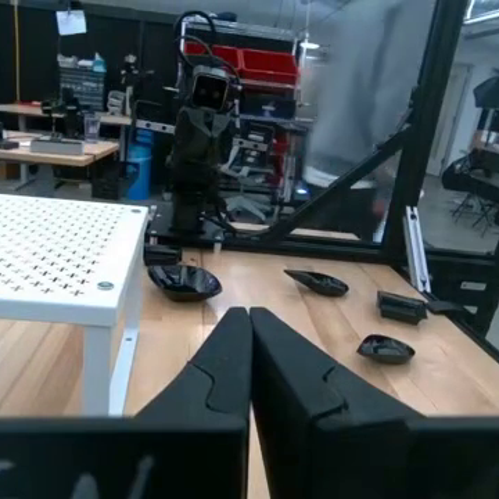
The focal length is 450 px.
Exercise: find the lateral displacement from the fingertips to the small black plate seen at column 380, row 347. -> 17.2 centimetres to the right
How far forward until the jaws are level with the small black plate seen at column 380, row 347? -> 32.3 centimetres
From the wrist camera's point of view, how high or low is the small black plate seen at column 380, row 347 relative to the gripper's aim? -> 20.4 centimetres down
